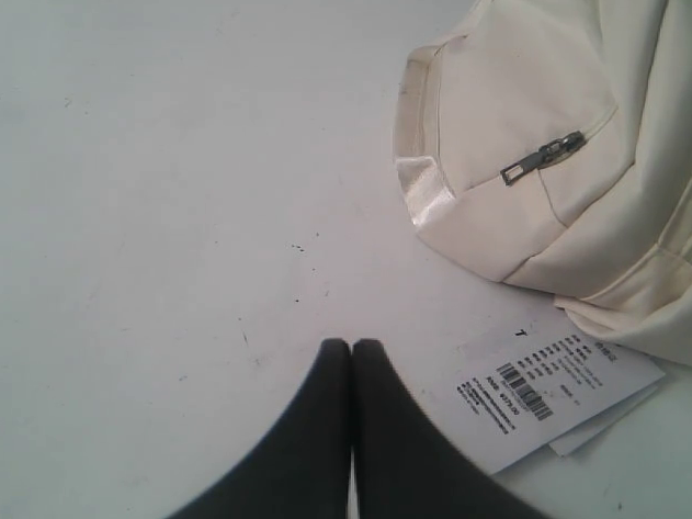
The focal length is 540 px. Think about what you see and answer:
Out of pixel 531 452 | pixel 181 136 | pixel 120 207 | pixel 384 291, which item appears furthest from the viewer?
pixel 181 136

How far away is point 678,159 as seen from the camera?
0.653ft

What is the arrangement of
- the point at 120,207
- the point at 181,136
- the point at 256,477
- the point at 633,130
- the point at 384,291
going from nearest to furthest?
1. the point at 256,477
2. the point at 633,130
3. the point at 384,291
4. the point at 120,207
5. the point at 181,136

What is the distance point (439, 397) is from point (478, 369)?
0.085ft

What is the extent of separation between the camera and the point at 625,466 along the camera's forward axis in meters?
0.23

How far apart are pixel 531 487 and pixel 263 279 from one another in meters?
0.16

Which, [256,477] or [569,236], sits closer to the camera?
[256,477]

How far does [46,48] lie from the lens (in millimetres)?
493

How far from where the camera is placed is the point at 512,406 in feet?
0.81

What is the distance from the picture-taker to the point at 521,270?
26.8 cm

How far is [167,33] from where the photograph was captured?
0.52 m

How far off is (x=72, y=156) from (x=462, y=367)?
0.991 feet

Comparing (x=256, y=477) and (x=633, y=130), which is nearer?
(x=256, y=477)

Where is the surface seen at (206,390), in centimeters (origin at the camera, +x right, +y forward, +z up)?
(-6.4, 25.3, -6.0)

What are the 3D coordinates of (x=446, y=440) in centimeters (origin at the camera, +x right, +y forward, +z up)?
(1.5, 8.1, -2.6)

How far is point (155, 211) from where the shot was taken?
341 millimetres

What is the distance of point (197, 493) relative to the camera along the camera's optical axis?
0.22 m

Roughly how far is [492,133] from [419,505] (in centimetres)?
25.9

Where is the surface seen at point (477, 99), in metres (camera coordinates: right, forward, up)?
(0.078, 0.318, 0.095)

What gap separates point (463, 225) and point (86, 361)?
20.1 cm

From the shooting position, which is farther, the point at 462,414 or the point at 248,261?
the point at 248,261

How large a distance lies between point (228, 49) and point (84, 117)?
151 millimetres

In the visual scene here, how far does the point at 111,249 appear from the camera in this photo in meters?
0.32
